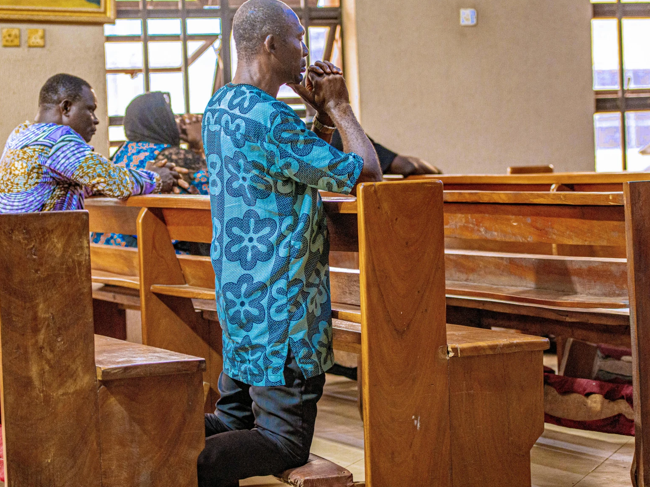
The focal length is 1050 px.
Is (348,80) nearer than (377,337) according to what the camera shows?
No

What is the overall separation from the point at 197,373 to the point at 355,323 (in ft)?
1.77

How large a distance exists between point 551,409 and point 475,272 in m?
0.64

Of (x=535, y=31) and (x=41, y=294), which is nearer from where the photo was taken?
(x=41, y=294)

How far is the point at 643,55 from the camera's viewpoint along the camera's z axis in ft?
30.4

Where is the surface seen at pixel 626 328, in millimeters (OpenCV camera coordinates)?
(940, 264, 3335)

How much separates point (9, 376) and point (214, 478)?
0.61 metres

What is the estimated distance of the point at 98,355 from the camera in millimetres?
2782

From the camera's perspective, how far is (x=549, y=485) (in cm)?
325

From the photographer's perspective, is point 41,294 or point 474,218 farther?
point 474,218

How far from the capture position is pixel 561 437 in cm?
390

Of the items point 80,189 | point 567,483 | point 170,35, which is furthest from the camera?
point 170,35

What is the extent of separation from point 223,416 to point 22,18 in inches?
187

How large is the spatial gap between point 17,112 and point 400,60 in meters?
2.99

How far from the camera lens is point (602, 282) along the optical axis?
11.2 feet

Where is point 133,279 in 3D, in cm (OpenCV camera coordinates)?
(-74, 14, 405)

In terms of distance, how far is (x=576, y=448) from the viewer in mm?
3724

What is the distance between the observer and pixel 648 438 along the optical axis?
2990 millimetres

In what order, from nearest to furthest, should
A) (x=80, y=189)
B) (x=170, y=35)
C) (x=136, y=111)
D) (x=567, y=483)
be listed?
(x=567, y=483) → (x=80, y=189) → (x=136, y=111) → (x=170, y=35)

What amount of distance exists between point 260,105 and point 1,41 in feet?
15.6

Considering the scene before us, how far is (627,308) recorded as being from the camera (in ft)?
10.3

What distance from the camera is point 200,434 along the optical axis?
8.97ft

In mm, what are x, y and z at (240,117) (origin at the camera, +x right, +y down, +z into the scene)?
(-221, -330, 2736)
